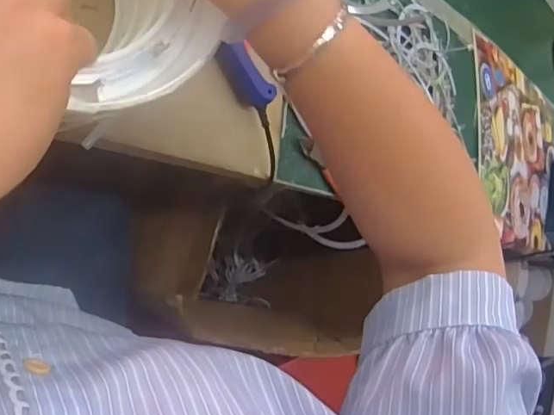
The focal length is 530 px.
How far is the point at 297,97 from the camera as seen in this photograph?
0.929 ft

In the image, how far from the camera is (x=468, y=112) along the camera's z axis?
769 millimetres

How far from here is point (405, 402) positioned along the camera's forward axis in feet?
0.809

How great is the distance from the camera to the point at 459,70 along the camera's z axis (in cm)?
74.6

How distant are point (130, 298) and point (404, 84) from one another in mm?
418

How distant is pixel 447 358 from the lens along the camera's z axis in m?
0.248

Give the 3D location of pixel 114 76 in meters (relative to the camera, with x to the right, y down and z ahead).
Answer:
(-0.092, -0.075, 0.289)

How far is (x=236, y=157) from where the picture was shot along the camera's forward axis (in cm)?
46.8

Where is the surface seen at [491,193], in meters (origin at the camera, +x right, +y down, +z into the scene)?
(0.355, -0.014, 0.818)

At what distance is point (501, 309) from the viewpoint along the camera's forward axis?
278 millimetres

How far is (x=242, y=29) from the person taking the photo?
271 mm

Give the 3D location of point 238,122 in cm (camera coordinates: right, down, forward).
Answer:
(-3.4, -7.6, 47.2)

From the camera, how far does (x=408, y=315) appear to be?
287 millimetres
